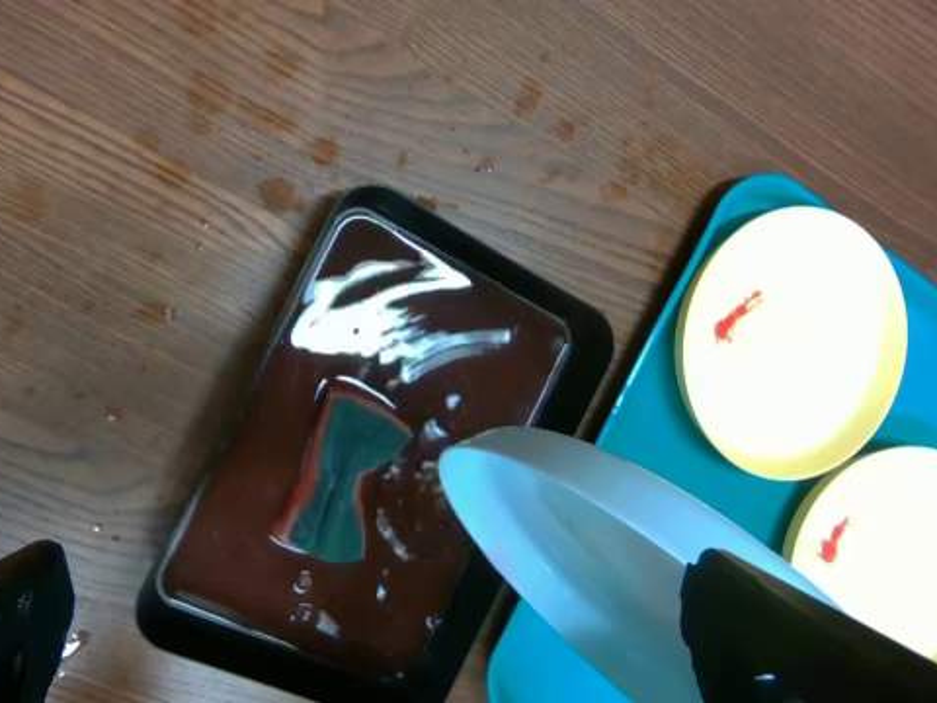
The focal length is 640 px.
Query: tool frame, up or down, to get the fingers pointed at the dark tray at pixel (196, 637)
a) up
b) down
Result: b
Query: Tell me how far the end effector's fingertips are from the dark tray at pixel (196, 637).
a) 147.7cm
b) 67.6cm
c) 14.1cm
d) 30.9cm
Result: d
